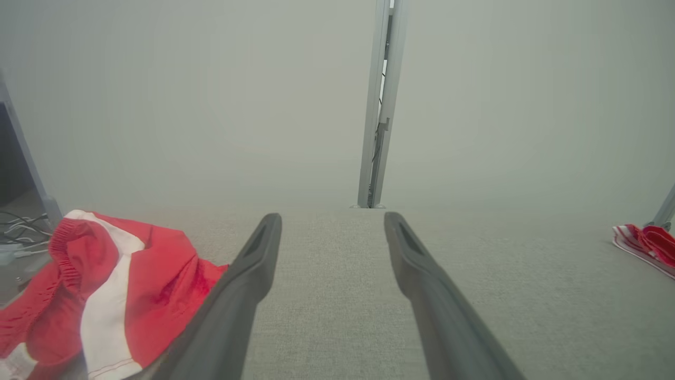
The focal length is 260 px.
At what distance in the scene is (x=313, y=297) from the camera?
270 millimetres

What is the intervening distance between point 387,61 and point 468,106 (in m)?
0.245

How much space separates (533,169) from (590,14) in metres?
0.395

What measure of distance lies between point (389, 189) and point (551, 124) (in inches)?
18.67

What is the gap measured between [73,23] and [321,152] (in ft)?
2.167

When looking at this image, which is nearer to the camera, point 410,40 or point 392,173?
point 410,40

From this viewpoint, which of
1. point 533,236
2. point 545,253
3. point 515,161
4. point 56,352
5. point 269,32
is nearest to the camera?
point 56,352

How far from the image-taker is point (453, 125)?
27.50 inches

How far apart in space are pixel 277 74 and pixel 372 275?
1.791ft

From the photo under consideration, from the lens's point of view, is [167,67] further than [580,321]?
Yes

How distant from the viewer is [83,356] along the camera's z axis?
198mm

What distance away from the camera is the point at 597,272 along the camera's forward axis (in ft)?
1.077

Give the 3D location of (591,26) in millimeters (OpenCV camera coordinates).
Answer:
(621, -431, 589)

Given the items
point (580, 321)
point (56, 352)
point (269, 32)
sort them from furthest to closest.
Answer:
point (269, 32) > point (580, 321) > point (56, 352)

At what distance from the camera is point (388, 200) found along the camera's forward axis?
79.7 centimetres

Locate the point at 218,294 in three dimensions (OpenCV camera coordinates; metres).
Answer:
(-0.031, 0.024, 0.067)

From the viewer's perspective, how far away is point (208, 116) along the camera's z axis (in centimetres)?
66.3

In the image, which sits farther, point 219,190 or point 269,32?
point 219,190

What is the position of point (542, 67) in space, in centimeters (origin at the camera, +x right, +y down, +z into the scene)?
(51.8, -34.0, 63.2)

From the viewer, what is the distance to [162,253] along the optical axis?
279 millimetres

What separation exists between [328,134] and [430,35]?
0.339 m

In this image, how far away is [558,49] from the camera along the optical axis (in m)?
0.615

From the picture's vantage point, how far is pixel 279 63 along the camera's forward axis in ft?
2.024
